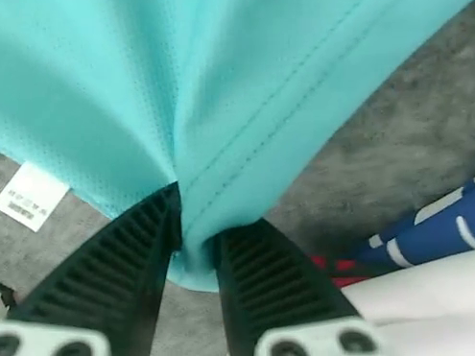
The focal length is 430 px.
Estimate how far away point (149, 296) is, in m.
0.09
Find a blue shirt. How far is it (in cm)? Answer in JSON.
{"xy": [449, 226], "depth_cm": 14.4}
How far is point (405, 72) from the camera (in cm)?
13.2
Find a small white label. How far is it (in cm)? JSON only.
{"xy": [30, 196], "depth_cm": 19.2}
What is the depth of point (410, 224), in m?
0.16
